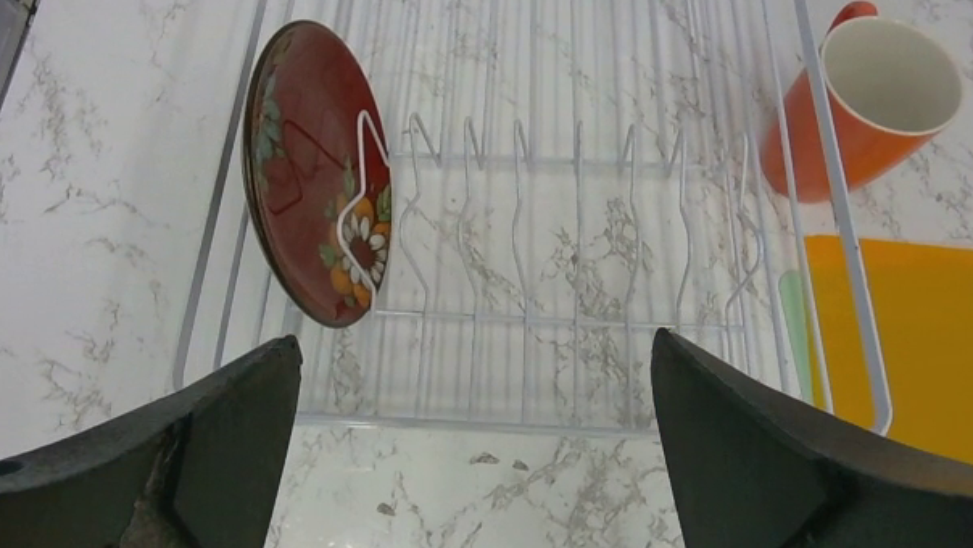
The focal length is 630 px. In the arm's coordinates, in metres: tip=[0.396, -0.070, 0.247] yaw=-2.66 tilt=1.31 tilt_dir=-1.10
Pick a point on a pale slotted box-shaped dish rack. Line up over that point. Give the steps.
Pale slotted box-shaped dish rack: at (563, 45)
Where the gripper would land: (464, 476)
Error right in the picture ≈ 0.073 m
Error up in the picture ≈ 0.312 m
Picture right, in the arm's axes = (cos(yaw), sin(yaw)) = (cos(-2.66), sin(-2.66)) = (-0.886, -0.463)
Picture up, in the arm's axes = (-sin(yaw), cos(yaw)) = (0.463, -0.886)
Move = error right × picture right + error up × picture up = 0.073 × (-0.886, -0.463) + 0.312 × (0.463, -0.886) = (0.080, -0.310) m
Target = tip + move = (0.396, -0.070) + (0.080, -0.310) = (0.476, -0.380) m
Length of the move = √(0.080² + (-0.310)²) = 0.320 m
Lined up before the move (within 0.02 m)? 0.320 ≥ 0.02, so no
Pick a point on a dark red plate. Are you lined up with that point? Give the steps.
Dark red plate: at (308, 94)
Where the gripper would land: (464, 476)
Error right in the picture ≈ -0.082 m
Error up in the picture ≈ 0.171 m
Picture right, in the arm's axes = (cos(yaw), sin(yaw)) = (cos(-2.66), sin(-2.66)) = (-0.886, -0.463)
Picture up, in the arm's axes = (-sin(yaw), cos(yaw)) = (0.463, -0.886)
Move = error right × picture right + error up × picture up = -0.082 × (-0.886, -0.463) + 0.171 × (0.463, -0.886) = (0.152, -0.114) m
Target = tip + move = (0.396, -0.070) + (0.152, -0.114) = (0.548, -0.184) m
Length of the move = √(0.152² + (-0.114)²) = 0.190 m
Lined up (within 0.02 m)? 0.190 ≥ 0.02, so no
